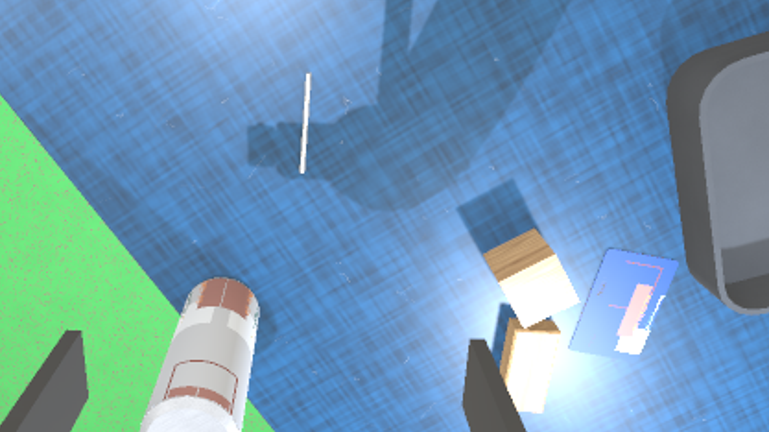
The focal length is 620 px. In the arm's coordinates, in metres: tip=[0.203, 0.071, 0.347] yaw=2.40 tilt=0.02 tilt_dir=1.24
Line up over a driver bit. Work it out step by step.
Driver bit: at (305, 122)
Going straight down, the gripper lands at: (298, 114)
Error right in the picture ≈ 0.005 m
Error up in the picture ≈ -0.005 m
Picture right, in the arm's axes = (cos(yaw), sin(yaw)) = (cos(2.40), sin(2.40)) = (-0.737, 0.675)
Picture up, in the arm's axes = (-sin(yaw), cos(yaw)) = (-0.675, -0.737)
Move = error right × picture right + error up × picture up = 0.005 × (-0.737, 0.675) + (-0.005) × (-0.675, -0.737) = (0.000, 0.007) m
New position = tip + move = (0.203, 0.071) + (0.000, 0.007) = (0.203, 0.078) m
Distance to move = √(0.000² + 0.007²) = 0.007 m
Lined up already (within 0.02 m)? 0.007 < 0.02, so yes
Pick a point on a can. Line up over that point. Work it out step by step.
Can: at (203, 383)
Going straight down, the gripper lands at: (298, 114)
Error right in the picture ≈ -0.046 m
Error up in the picture ≈ -0.120 m
Picture right, in the arm's axes = (cos(yaw), sin(yaw)) = (cos(2.40), sin(2.40)) = (-0.737, 0.675)
Picture up, in the arm's axes = (-sin(yaw), cos(yaw)) = (-0.675, -0.737)
Move = error right × picture right + error up × picture up = -0.046 × (-0.737, 0.675) + (-0.120) × (-0.675, -0.737) = (0.115, 0.057) m
New position = tip + move = (0.203, 0.071) + (0.115, 0.057) = (0.318, 0.128) m
Distance to move = √(0.115² + 0.057²) = 0.128 m
Lined up already (within 0.02 m)? 0.128 ≥ 0.02, so no
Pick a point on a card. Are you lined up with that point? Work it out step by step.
Card: at (622, 305)
Going straight down, the gripper lands at: (298, 114)
Error right in the picture ≈ 0.238 m
Error up in the picture ≈ -0.137 m
Picture right, in the arm's axes = (cos(yaw), sin(yaw)) = (cos(2.40), sin(2.40)) = (-0.737, 0.675)
Picture up, in the arm's axes = (-sin(yaw), cos(yaw)) = (-0.675, -0.737)
Move = error right × picture right + error up × picture up = 0.238 × (-0.737, 0.675) + (-0.137) × (-0.675, -0.737) = (-0.083, 0.262) m
New position = tip + move = (0.203, 0.071) + (-0.083, 0.262) = (0.120, 0.333) m
Distance to move = √((-0.083)² + 0.262²) = 0.275 m
Lined up (within 0.02 m)? 0.275 ≥ 0.02, so no
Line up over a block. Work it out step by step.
Block: at (530, 362)
Going straight down, the gripper lands at: (298, 114)
Error right in the picture ≈ 0.171 m
Error up in the picture ≈ -0.176 m
Picture right, in the arm's axes = (cos(yaw), sin(yaw)) = (cos(2.40), sin(2.40)) = (-0.737, 0.675)
Picture up, in the arm's axes = (-sin(yaw), cos(yaw)) = (-0.675, -0.737)
Move = error right × picture right + error up × picture up = 0.171 × (-0.737, 0.675) + (-0.176) × (-0.675, -0.737) = (-0.007, 0.245) m
New position = tip + move = (0.203, 0.071) + (-0.007, 0.245) = (0.196, 0.316) m
Distance to move = √((-0.007)² + 0.245²) = 0.245 m
Lined up already (within 0.02 m)? 0.245 ≥ 0.02, so no
